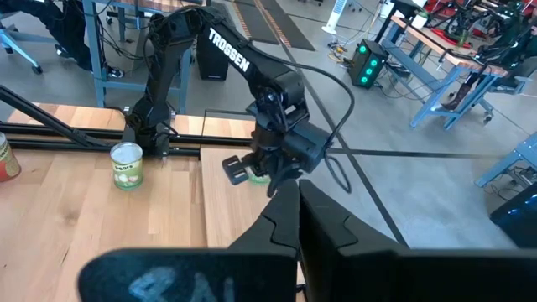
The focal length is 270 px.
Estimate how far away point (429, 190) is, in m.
2.460
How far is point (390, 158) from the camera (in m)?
2.679
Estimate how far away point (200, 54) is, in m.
2.728
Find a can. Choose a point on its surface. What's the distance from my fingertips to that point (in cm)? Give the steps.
Where the fingertips would meet: at (294, 195), depth ≈ 10.9 cm
Can: at (126, 152), depth ≈ 63.5 cm
Ahead = object depth - fingertip depth = 63.5 - 10.9 = 52.6 cm
Right of the fingertips ≈ -34.4 cm
Down from the fingertips ≈ -1.1 cm
Total distance = √(ahead² + right² + down²) = √(52.6² + (-34.4)² + (-1.1)²) = 62.9 cm
